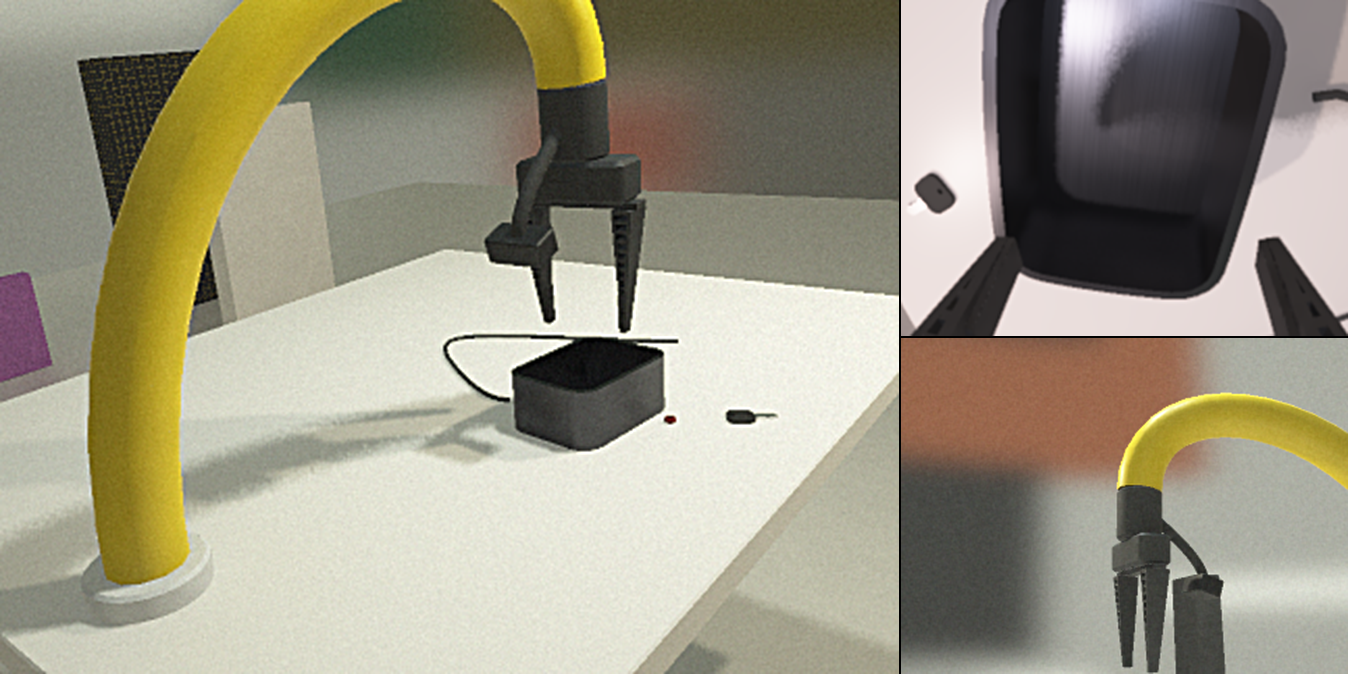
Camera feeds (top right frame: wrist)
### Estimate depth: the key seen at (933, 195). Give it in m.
0.223

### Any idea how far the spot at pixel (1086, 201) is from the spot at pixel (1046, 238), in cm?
3.3

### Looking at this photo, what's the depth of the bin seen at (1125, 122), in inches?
7.3

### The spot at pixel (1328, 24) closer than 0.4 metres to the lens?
yes

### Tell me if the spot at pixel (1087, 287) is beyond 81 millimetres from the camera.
yes

